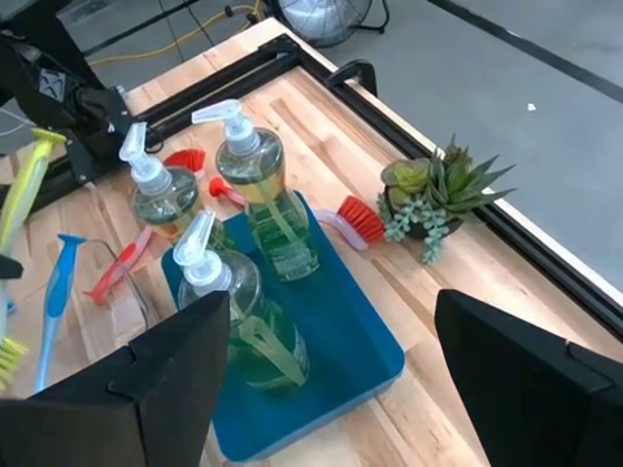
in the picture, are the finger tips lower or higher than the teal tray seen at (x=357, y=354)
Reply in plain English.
The finger tips are higher in the picture.
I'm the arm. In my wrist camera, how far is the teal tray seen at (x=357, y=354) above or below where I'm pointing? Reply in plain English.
In the gripper frame, the vertical correction needed to align with the teal tray is 22.6 cm down.
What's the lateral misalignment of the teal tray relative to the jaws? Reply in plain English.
To line the gripper up with the teal tray, it needs to move 5.1 cm right.
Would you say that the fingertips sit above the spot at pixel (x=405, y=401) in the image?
Yes.
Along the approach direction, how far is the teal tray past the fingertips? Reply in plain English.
Measured along the approach axis, the fingertips are short of the teal tray by 28.1 cm.
